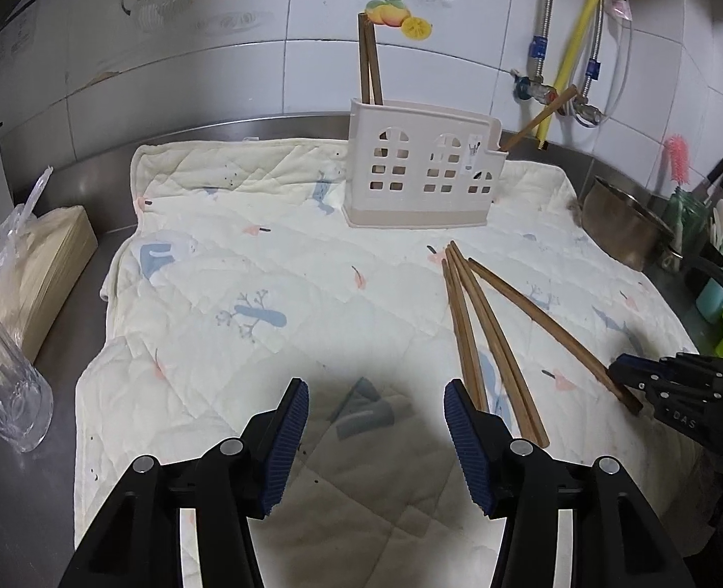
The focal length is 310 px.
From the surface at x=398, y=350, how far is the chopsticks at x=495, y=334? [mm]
Approx. 82 millimetres.

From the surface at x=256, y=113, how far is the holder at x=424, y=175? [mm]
Approx. 242 millimetres.

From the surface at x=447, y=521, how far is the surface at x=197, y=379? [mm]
Approx. 185 millimetres.

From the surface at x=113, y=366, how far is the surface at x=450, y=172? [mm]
Approx. 380 millimetres.

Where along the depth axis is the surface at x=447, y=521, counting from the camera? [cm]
Approx. 13.6 centimetres.

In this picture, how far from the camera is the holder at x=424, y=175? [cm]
Approx. 32.7 centimetres.

